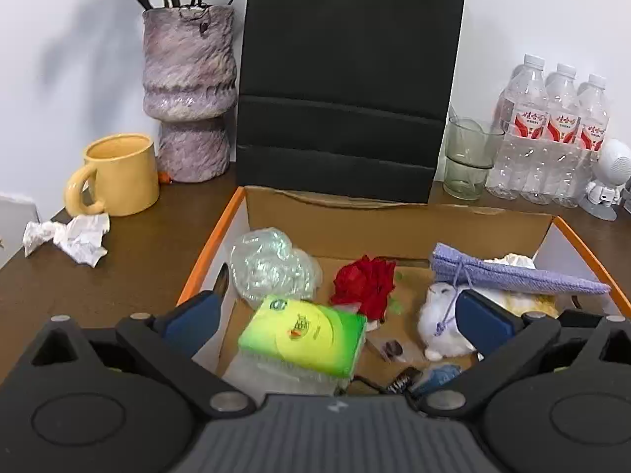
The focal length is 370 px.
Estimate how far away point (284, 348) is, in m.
0.19
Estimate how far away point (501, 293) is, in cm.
26.3
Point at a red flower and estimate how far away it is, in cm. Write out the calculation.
Location: (366, 284)
Edges: (336, 275), (390, 294)
Span in the image = sqrt((390 - 336)^2 + (294 - 275)^2) = 57 px
Actual span: about 4.5 cm
Depth = focal length * actual span / span in the image = 370 * 4.5 / 57 = 29.2 cm
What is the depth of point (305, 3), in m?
0.38
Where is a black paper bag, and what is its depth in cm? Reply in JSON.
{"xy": [346, 74], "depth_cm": 41.6}
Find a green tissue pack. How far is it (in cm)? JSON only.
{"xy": [304, 336], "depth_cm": 20.0}
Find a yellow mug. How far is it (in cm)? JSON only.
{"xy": [117, 175], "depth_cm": 37.3}
